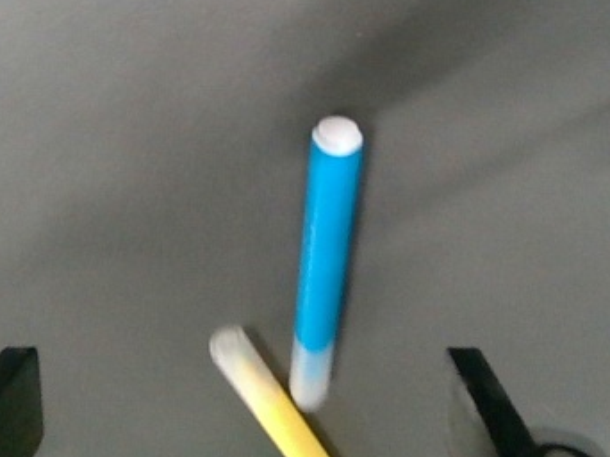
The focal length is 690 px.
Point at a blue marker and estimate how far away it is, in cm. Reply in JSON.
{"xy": [334, 152], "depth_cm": 20.4}
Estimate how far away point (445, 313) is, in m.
0.25
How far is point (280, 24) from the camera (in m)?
0.20
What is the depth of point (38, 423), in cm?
15.1
